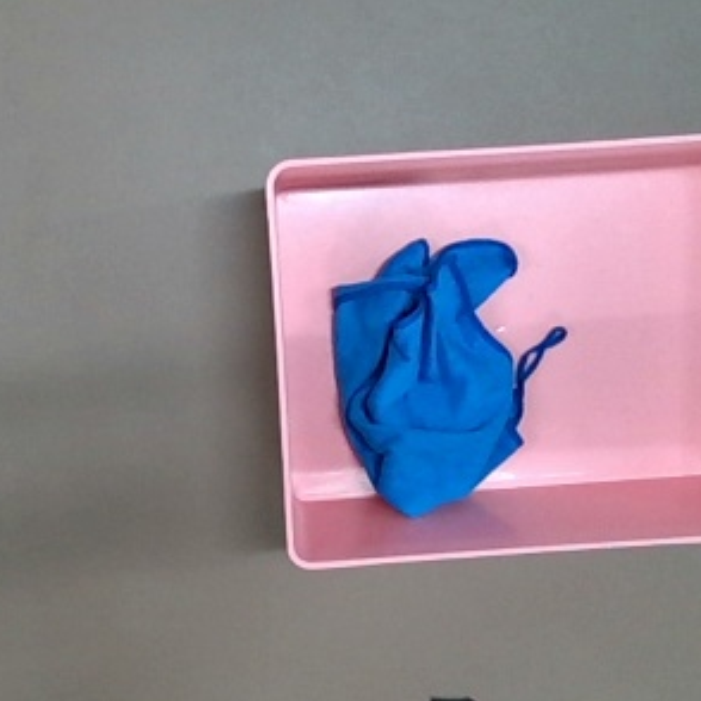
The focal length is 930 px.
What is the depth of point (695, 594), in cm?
65.7
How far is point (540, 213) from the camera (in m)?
0.609
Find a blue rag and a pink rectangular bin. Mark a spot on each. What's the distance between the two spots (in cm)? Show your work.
Blue rag: at (432, 389), depth ≈ 60.0 cm
Pink rectangular bin: at (675, 249), depth ≈ 61.2 cm
Gap in the image plane ≈ 19.0 cm
Depth gap = 61.2 − 60.0 = 1.2 cm
Total distance = √(gap in the image plane² + depth gap²) = √(19.0² + 1.2²) = 19.0 cm
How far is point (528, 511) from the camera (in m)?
0.603
